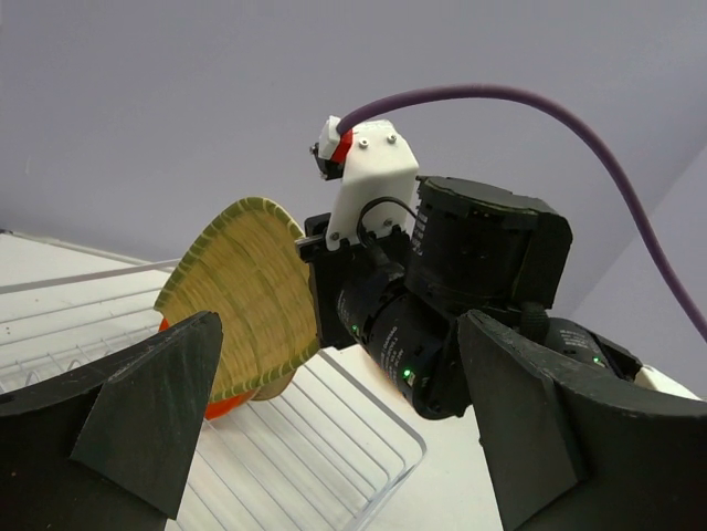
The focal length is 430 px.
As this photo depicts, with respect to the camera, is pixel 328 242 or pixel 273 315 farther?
pixel 273 315

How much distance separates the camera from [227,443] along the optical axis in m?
0.50

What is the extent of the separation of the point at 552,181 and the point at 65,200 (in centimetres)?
86.4

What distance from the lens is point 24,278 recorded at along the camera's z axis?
591mm

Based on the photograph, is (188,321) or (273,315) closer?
(188,321)

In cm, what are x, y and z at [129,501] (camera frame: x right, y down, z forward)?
(-4.8, 4.9, 9.1)

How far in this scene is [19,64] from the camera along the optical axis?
0.57m

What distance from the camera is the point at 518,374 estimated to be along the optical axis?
9.9 centimetres

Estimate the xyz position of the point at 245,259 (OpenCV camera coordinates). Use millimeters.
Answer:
(-110, -12, 430)

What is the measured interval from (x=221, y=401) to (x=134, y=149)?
16.54 inches

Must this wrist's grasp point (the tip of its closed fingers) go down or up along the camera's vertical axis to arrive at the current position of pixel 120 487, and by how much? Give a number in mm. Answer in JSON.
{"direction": "down", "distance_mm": 28}

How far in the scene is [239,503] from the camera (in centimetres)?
44.6

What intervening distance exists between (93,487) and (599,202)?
3.304 ft

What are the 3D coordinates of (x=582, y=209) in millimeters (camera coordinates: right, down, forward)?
(473, -130, 898)

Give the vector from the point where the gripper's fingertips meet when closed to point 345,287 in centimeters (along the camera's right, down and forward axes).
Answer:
(-0.1, -0.7, 12.5)

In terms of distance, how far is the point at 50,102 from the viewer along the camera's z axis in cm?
59.7

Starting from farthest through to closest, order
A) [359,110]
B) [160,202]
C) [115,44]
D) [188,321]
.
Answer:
1. [160,202]
2. [115,44]
3. [359,110]
4. [188,321]

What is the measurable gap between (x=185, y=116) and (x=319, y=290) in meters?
0.49

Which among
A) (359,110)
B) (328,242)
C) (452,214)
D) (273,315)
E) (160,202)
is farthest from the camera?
(160,202)

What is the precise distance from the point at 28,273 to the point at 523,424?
710mm

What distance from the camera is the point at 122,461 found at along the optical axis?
0.09 meters

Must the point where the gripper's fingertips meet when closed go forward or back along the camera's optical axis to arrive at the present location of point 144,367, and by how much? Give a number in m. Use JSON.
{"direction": "back", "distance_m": 0.053}

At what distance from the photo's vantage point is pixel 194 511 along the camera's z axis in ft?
1.38

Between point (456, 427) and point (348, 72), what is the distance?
58.9cm

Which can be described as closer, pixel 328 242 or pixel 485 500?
pixel 328 242

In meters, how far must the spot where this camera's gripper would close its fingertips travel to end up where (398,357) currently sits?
0.08

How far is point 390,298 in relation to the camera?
24.3 cm
